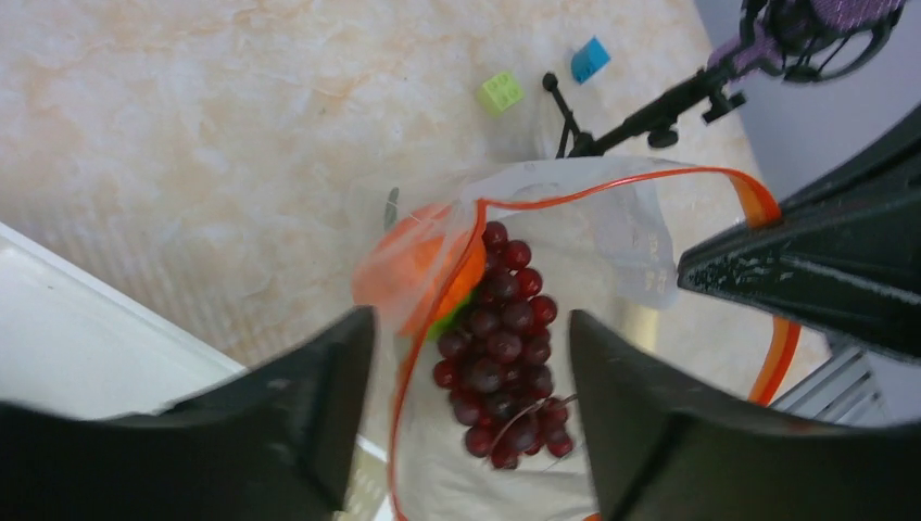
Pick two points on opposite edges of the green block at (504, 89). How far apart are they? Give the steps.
Actual size ≈ 4.1 cm
Endpoints: (483, 104), (516, 81)
Size in pixels = √((516 - 483)² + (104 - 81)²) = 40 px
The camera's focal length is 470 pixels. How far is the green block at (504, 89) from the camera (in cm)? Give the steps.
Distance = focal length · actual size / size in pixels = 470 · 4.1 / 40 = 48.2 cm
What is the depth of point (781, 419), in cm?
6.6
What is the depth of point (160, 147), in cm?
33.9
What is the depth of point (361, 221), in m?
0.39
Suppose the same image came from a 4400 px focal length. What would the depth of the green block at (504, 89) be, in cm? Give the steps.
Distance = focal length · actual size / size in pixels = 4400 · 4.1 / 40 = 451.0 cm
